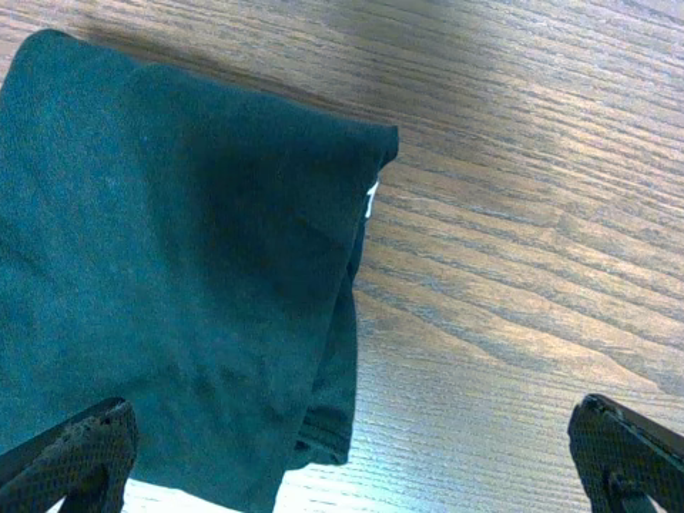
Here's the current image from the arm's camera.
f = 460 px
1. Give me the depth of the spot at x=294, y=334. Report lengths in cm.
It's 19.0 cm away.
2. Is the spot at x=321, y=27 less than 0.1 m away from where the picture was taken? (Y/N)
N
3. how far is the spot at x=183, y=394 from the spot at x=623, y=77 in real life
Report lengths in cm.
About 26.1 cm.
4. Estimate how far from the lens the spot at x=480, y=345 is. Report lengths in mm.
Close to 222 mm.
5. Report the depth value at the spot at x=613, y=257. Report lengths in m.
About 0.229 m.
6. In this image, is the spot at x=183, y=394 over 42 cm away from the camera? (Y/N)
N
